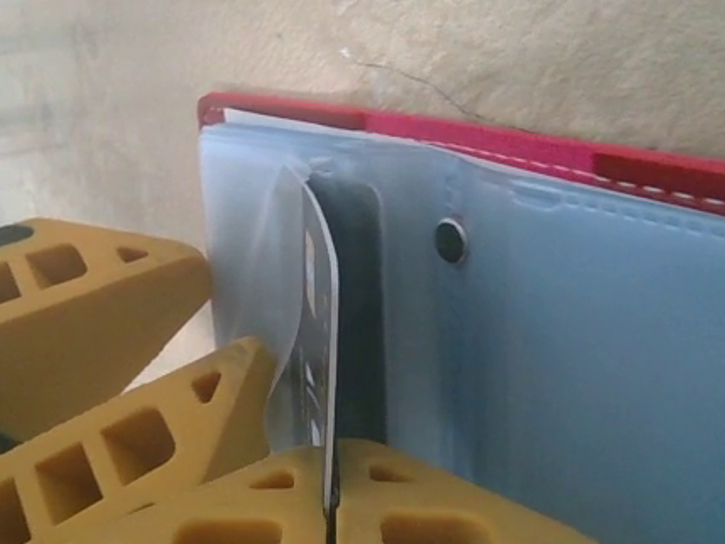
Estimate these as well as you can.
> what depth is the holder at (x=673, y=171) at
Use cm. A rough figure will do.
7
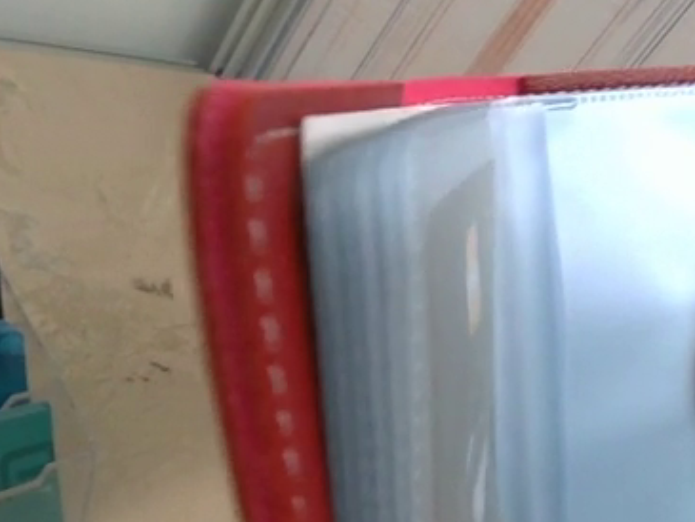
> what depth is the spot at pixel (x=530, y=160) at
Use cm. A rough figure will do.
12
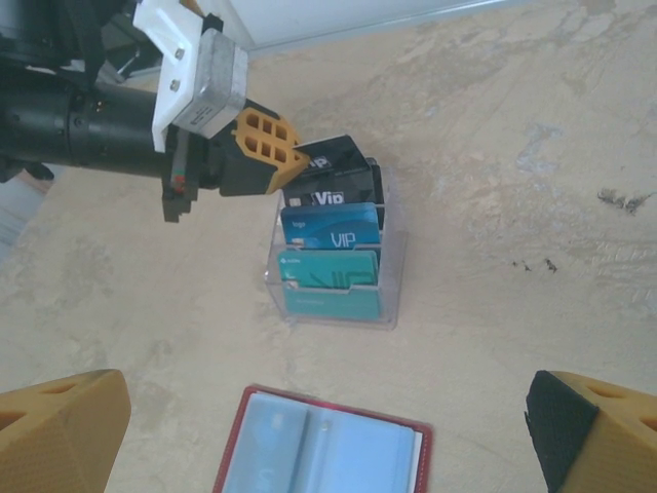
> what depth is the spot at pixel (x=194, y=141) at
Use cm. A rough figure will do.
25
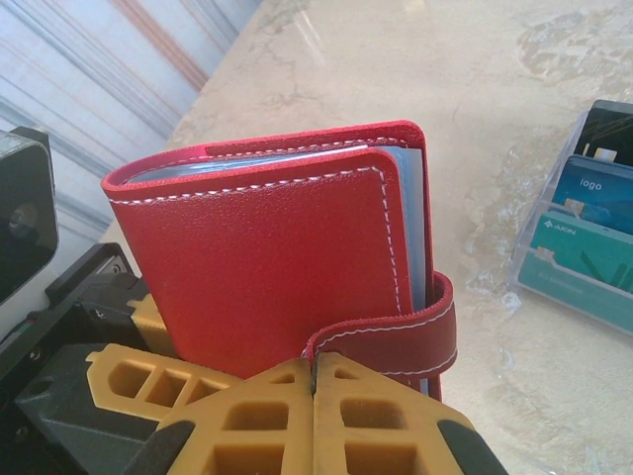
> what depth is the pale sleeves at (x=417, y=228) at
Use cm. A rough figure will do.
9
